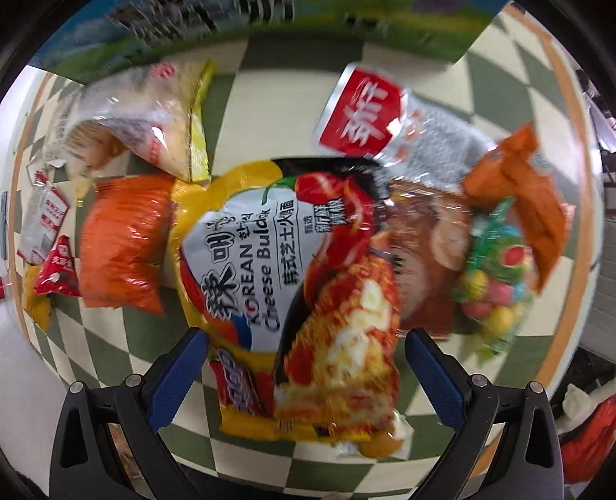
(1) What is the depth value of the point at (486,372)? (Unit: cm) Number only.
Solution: 12.6
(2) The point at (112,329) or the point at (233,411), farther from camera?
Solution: point at (112,329)
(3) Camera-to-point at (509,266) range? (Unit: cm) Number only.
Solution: 8.3
